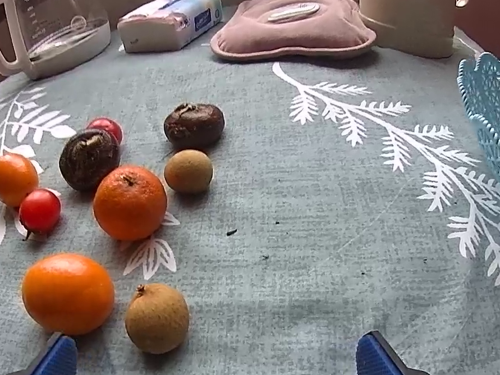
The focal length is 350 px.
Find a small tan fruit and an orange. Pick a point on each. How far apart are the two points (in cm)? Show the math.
Small tan fruit: at (156, 320), depth ≈ 12.5 cm
Orange: at (65, 290), depth ≈ 13.1 cm
Offset across the image ≈ 4.0 cm
Depth offset = 13.1 - 12.5 = 0.6 cm
Total distance = sqrt(offset across the image^2 + depth offset^2) = sqrt(4.0^2 + 0.6^2) = 4.0 cm
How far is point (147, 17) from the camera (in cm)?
35.3
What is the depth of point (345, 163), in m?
0.190
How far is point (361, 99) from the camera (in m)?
0.234
